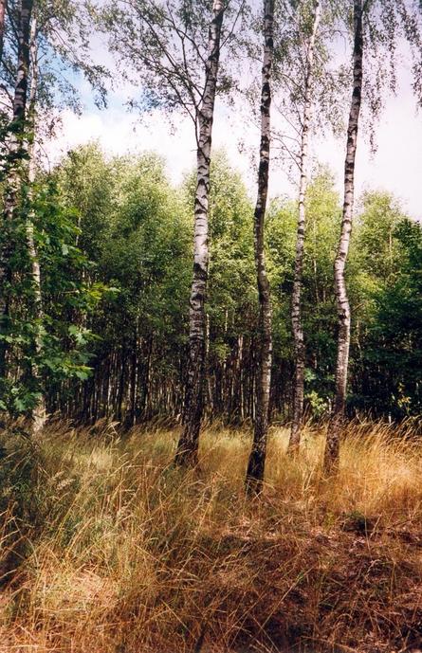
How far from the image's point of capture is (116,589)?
9.36ft

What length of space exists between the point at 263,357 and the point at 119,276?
10.0m

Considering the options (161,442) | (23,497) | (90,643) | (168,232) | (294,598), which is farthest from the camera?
(168,232)

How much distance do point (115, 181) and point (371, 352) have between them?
13.7 meters

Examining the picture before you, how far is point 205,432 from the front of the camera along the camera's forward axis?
876 centimetres

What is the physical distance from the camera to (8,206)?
251 inches

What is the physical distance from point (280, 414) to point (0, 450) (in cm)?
1446

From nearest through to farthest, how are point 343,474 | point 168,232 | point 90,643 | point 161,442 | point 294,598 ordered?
point 90,643, point 294,598, point 343,474, point 161,442, point 168,232

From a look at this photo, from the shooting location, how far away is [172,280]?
575 inches

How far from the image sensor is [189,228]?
16281 millimetres

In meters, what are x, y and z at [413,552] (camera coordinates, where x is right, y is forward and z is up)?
(1.98, 3.85, -2.20)

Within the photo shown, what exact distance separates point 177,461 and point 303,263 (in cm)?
1439

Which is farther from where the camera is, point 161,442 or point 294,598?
point 161,442

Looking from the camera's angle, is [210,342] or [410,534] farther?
[210,342]

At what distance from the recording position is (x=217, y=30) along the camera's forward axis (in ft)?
21.1

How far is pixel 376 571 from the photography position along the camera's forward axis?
355 cm

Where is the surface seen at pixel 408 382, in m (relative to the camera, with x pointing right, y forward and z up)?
(5.35, 10.73, -1.52)

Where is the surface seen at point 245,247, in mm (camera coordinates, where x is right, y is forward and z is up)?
(1525, 17656, 3517)

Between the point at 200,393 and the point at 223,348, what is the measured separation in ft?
31.9

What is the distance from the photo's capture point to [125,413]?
623 inches

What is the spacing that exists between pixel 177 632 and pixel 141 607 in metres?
0.31

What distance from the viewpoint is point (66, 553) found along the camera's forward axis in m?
2.93

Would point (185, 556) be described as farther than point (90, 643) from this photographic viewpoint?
Yes
